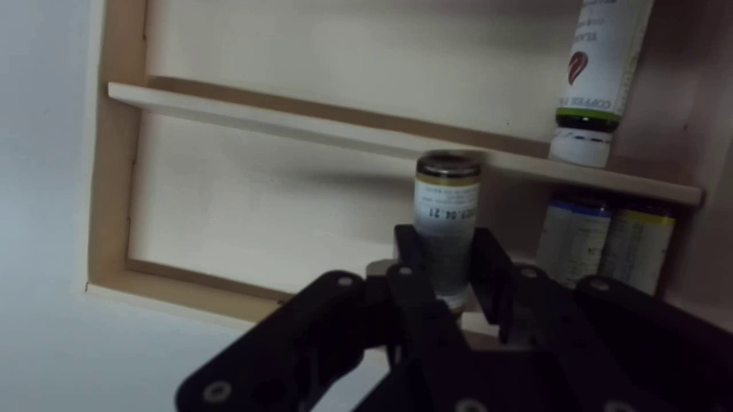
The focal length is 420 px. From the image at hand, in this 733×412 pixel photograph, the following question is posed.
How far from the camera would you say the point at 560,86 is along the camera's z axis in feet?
0.590

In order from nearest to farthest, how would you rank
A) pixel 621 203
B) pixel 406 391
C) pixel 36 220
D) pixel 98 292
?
pixel 406 391, pixel 621 203, pixel 98 292, pixel 36 220

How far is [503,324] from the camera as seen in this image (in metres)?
0.133

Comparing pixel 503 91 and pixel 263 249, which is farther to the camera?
pixel 263 249

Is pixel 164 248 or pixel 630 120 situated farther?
pixel 164 248

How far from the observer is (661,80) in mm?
175

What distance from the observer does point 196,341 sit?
22.0 centimetres

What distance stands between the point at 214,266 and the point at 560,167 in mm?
164

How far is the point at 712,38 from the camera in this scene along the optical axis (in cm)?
17.0

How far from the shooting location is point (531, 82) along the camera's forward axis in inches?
7.12

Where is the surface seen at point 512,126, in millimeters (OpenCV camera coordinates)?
(63, -36, 185)

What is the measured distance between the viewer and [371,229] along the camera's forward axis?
19.8cm

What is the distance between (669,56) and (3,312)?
347 millimetres

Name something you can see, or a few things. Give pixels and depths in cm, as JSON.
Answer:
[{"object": "divider", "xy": [257, 117], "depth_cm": 17.6}, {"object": "bottle", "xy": [448, 206], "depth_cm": 15.3}]

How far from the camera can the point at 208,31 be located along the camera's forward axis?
190 mm

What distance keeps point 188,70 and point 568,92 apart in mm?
165

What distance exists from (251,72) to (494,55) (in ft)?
0.355

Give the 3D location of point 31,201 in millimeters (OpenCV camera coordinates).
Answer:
(-173, -4, 215)
